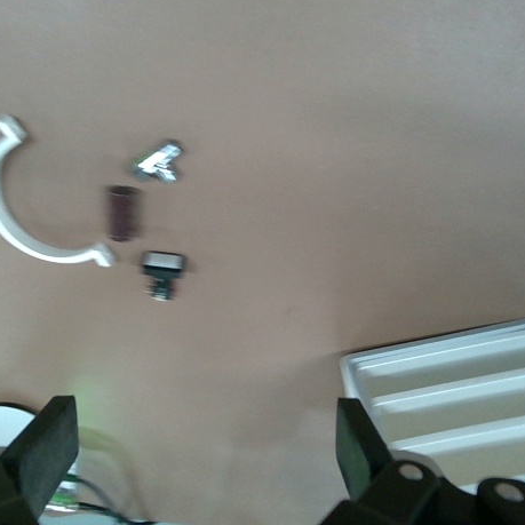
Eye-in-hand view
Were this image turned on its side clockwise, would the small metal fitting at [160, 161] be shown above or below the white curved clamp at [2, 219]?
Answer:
below
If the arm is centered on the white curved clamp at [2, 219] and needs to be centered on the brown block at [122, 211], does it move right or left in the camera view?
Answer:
right
